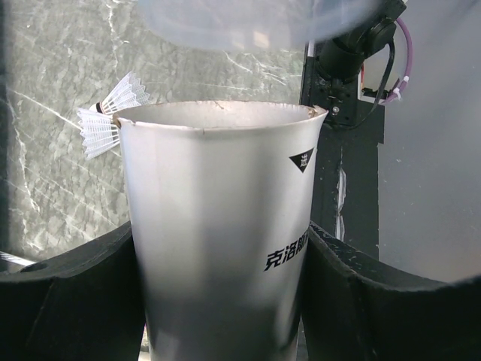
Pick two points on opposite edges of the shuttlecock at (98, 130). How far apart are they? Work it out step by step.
Real size ~ 5.6 cm
Edges: (94, 111), (103, 152)
Apparent size = sqrt((103 - 94)**2 + (152 - 111)**2) = 42 px
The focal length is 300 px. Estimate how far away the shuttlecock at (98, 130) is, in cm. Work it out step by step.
Depth = focal length * real size / apparent size = 300 * 5.6 / 42 = 40.0 cm
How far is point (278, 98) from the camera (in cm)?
43.5
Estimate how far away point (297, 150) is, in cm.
7.6
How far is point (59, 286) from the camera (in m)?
0.063
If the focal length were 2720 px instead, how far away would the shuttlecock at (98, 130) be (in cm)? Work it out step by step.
Depth = focal length * real size / apparent size = 2720 * 5.6 / 42 = 362.7 cm
